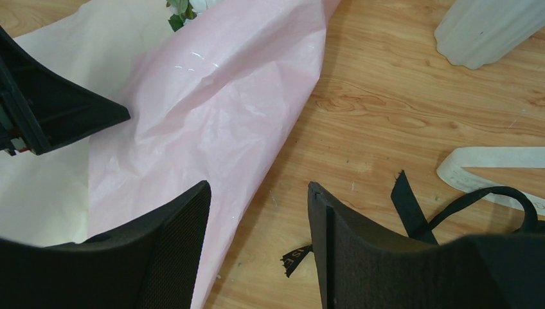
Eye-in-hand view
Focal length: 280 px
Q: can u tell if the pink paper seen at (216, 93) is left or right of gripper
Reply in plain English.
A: To bring the tool in line with the pink paper seen at (216, 93), nudge it left.
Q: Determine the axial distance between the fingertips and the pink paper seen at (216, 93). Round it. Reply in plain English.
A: The forward offset of the pink paper seen at (216, 93) from the gripper's fingertips along the gripper's axis is 15cm.
